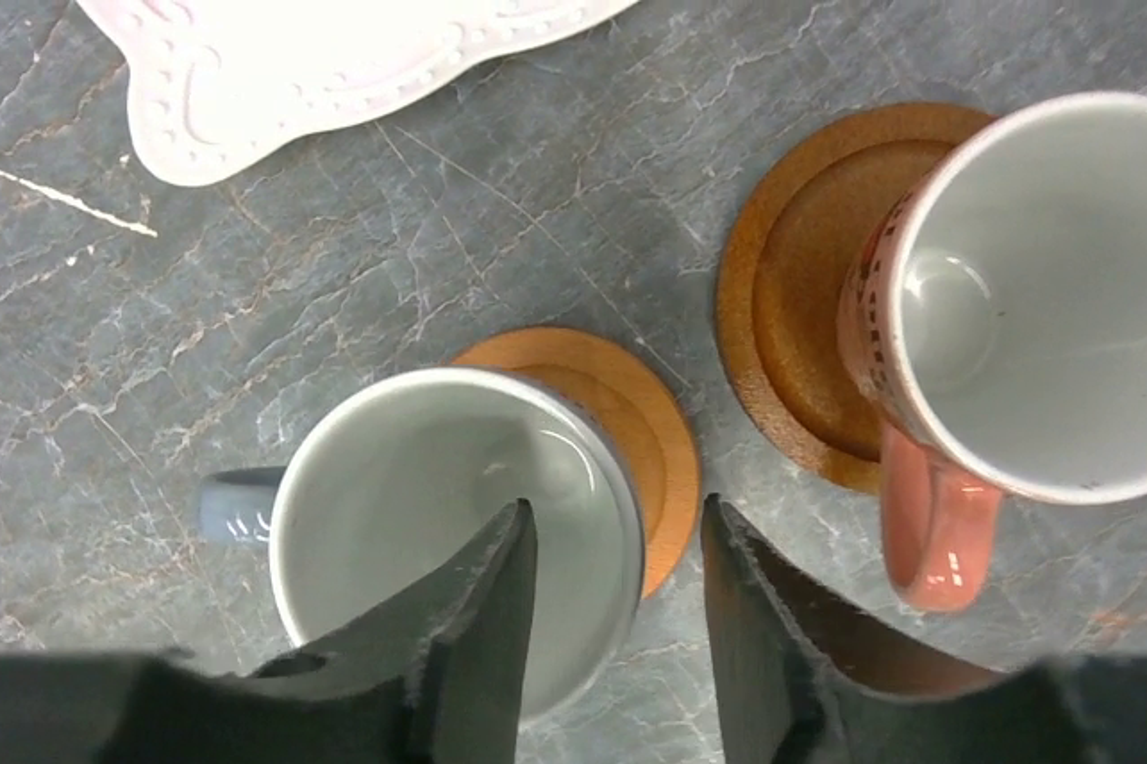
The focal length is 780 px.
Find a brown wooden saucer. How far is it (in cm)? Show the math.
Location: (822, 197)
Edges: (777, 444), (883, 107)
Span in the image = √((883 − 777)² + (444 − 107)²) = 353 px
Actual span ≈ 9.7 cm
Depth = focal length × actual span ÷ span in the image = 780 × 9.7 ÷ 353 = 21.4 cm
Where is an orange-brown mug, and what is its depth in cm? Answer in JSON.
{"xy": [1069, 313], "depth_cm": 18.1}
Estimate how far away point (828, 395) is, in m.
0.22
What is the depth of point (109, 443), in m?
0.24
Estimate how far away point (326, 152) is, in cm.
22.8
